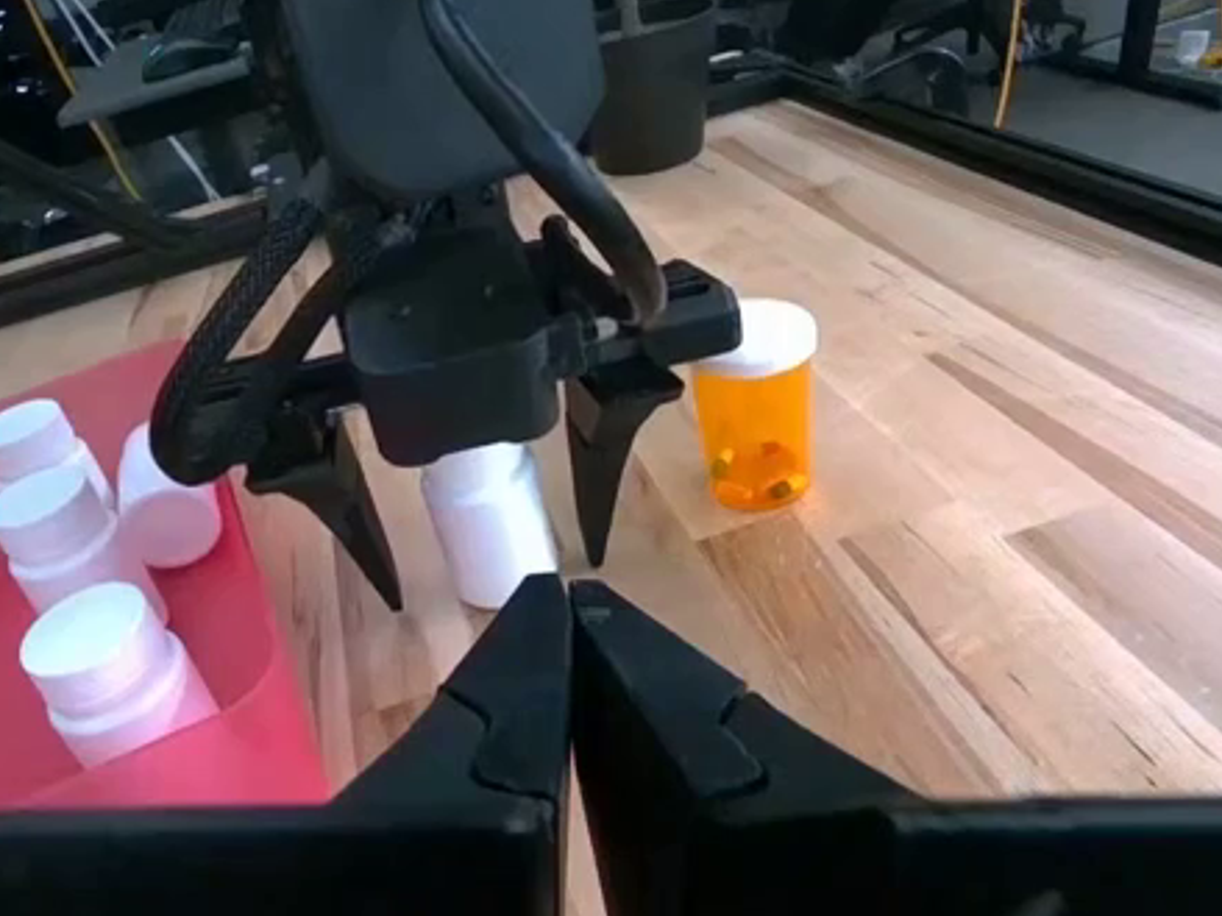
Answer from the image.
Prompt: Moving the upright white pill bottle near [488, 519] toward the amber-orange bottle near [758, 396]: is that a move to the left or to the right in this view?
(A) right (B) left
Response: A

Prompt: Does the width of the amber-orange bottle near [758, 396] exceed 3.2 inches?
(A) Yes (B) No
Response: B

